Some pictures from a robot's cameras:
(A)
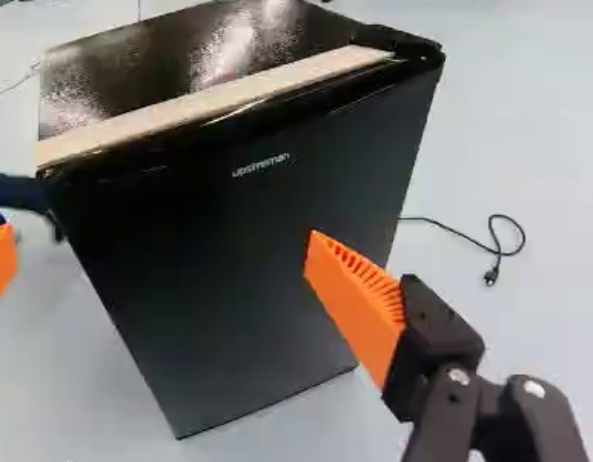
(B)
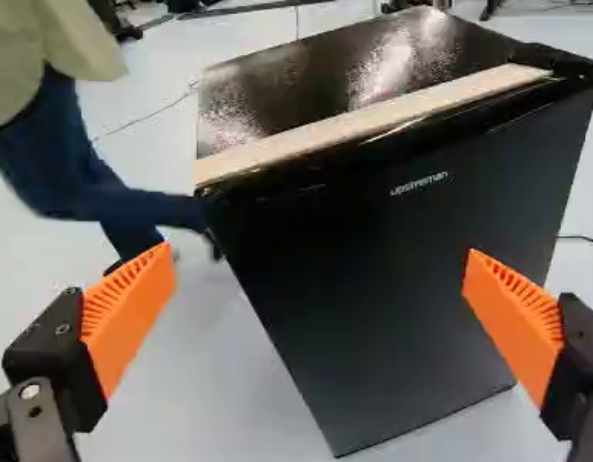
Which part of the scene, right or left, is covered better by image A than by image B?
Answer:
right
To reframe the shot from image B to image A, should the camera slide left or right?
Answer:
right
